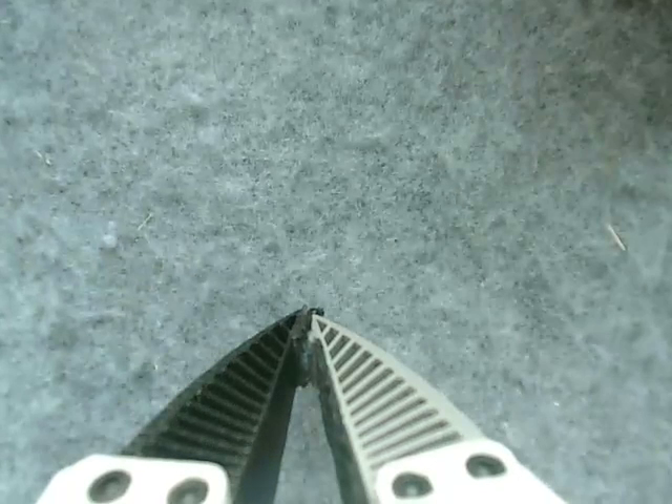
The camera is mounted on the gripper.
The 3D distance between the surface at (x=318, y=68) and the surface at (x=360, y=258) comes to 5.6 cm.
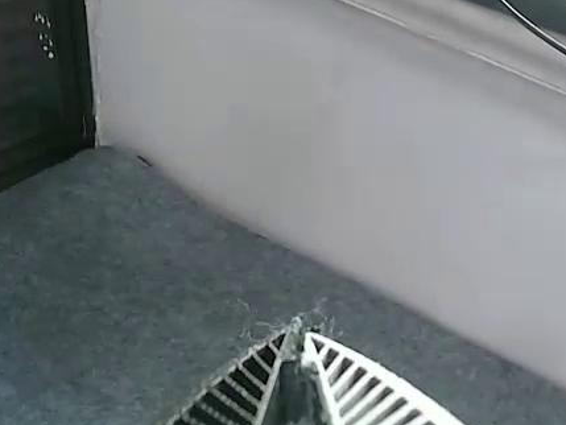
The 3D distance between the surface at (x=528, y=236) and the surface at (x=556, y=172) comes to 6.1 cm.
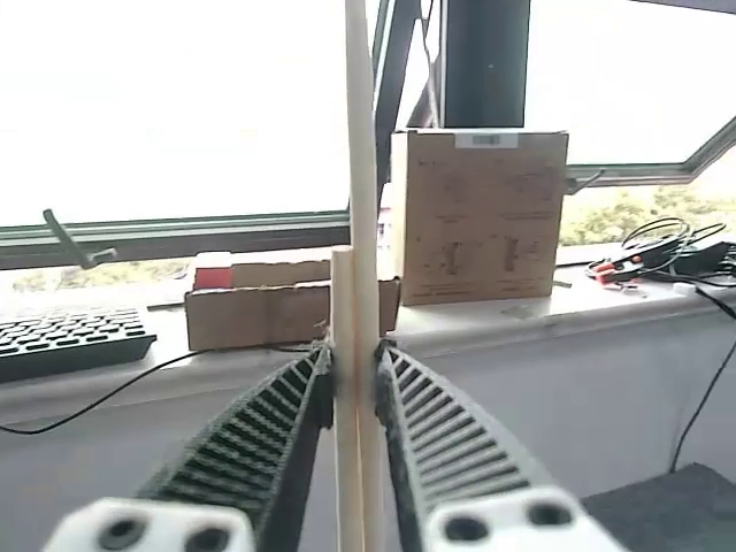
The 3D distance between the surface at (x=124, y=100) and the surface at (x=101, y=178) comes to 11.9 cm.
